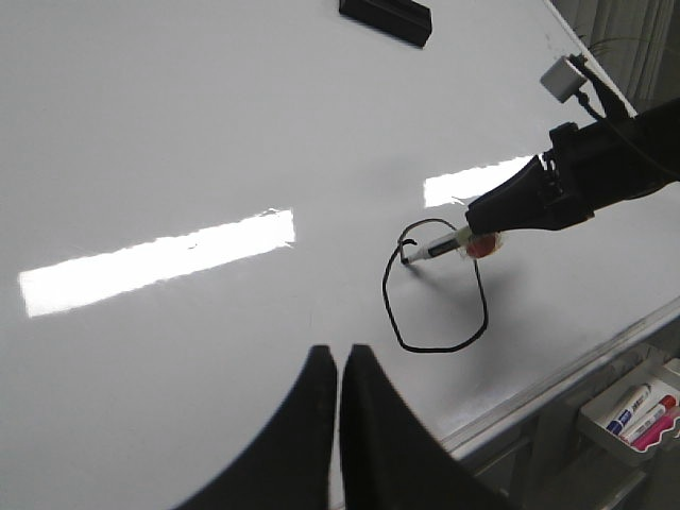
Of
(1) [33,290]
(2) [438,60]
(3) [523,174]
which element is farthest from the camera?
(2) [438,60]

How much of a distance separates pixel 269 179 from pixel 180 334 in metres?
0.156

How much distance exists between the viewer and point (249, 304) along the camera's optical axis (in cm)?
39.4

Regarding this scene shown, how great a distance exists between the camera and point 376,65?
1.916 feet

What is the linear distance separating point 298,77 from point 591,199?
0.976 feet

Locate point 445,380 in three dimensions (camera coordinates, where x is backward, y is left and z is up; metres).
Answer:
(-0.441, -0.088, -0.123)

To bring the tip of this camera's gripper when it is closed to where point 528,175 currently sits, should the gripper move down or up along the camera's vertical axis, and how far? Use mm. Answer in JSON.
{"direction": "up", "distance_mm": 75}

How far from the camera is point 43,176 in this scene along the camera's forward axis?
0.368 meters

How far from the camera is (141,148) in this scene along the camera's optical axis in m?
0.411

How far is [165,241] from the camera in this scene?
0.387 meters

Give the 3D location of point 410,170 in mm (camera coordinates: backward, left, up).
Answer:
(-537, -72, 65)

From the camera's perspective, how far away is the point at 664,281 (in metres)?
0.652

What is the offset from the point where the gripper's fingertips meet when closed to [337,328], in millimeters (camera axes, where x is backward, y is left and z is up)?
(-302, 2, -43)

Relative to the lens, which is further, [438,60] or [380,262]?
[438,60]

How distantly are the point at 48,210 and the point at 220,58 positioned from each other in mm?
213

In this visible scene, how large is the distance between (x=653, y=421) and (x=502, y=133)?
0.418 metres

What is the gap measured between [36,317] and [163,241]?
0.309 feet

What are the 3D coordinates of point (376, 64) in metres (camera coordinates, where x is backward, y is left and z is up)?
(-0.585, -0.040, 0.189)

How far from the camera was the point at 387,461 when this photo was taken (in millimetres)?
71

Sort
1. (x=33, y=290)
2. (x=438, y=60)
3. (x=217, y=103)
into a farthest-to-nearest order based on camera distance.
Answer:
(x=438, y=60) → (x=217, y=103) → (x=33, y=290)

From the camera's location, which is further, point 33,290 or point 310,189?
point 310,189

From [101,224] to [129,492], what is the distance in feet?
0.574

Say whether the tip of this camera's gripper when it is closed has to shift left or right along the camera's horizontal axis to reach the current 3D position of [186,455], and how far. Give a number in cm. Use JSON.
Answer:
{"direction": "left", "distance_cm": 9.6}

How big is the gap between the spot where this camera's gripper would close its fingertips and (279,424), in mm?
38

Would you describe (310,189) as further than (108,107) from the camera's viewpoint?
Yes

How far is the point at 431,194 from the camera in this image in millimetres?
536

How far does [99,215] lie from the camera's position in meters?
0.374
